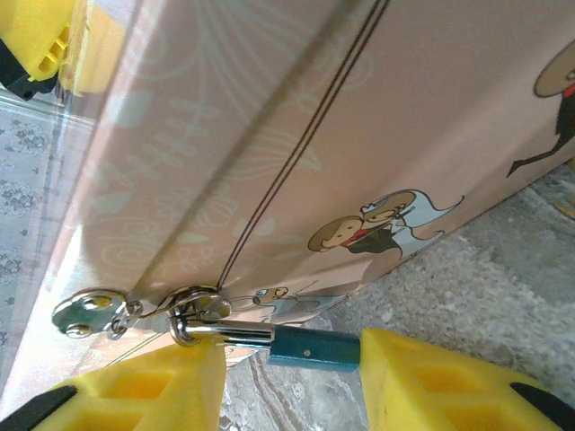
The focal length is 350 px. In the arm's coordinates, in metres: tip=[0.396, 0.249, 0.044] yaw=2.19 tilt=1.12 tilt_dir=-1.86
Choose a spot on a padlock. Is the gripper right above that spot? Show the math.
Padlock: pixel (314, 348)
Spot straight below the gripper: (292, 348)
Gap right in the image ~ 0.006 m
Gap up in the image ~ 0.000 m
Image right, in the arm's axes = (cos(yaw), sin(yaw)) = (cos(2.19), sin(2.19)) = (-0.580, 0.814)
Image up, in the arm's axes = (-sin(yaw), cos(yaw)) = (-0.814, -0.580)
Move = gap right * image right + gap up * image up = 0.006 * (-0.580, 0.814) + 0.000 * (-0.814, -0.580) = (-0.003, 0.005) m
Goal = tip + move = (0.396, 0.249) + (-0.003, 0.005) = (0.393, 0.254) m
Length of the move = sqrt((-0.003)**2 + 0.005**2) = 0.006 m
Lined up (within 0.02 m)? 0.006 < 0.02, so yes
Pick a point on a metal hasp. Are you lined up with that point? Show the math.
Metal hasp: pixel (190, 310)
Spot straight below the gripper: (292, 348)
Gap right in the image ~ -0.004 m
Gap up in the image ~ 0.009 m
Image right, in the arm's axes = (cos(yaw), sin(yaw)) = (cos(2.19), sin(2.19)) = (-0.580, 0.814)
Image up, in the arm's axes = (-sin(yaw), cos(yaw)) = (-0.814, -0.580)
Move = gap right * image right + gap up * image up = -0.004 * (-0.580, 0.814) + 0.009 * (-0.814, -0.580) = (-0.005, -0.008) m
Goal = tip + move = (0.396, 0.249) + (-0.005, -0.008) = (0.391, 0.241) m
Length of the move = sqrt((-0.005)**2 + (-0.008)**2) = 0.009 m
Lined up (within 0.02 m)? 0.009 < 0.02, so yes
